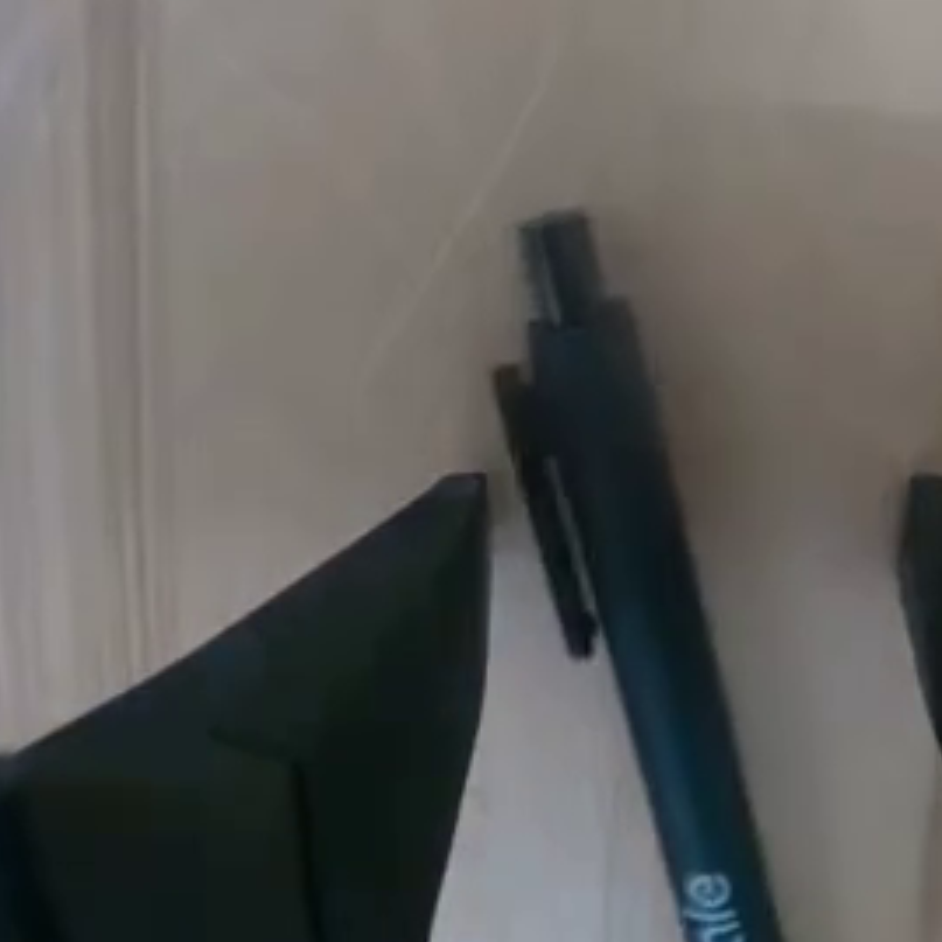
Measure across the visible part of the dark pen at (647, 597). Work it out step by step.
Physical size ≈ 1.3 cm
Endpoints: (562, 619), (698, 585)
Size in pixels = √((698 - 562)² + (619 - 585)²) = 140 px
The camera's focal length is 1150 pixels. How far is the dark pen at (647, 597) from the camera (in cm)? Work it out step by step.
Depth = focal length × physical size / size in pixels = 1150 × 1.3 / 140 = 10.7 cm
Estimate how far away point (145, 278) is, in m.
0.102
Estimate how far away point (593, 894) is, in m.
0.119
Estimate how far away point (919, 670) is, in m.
0.102
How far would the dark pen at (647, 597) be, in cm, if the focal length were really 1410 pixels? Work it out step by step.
Depth = focal length × physical size / size in pixels = 1410 × 1.3 / 140 = 13.1 cm
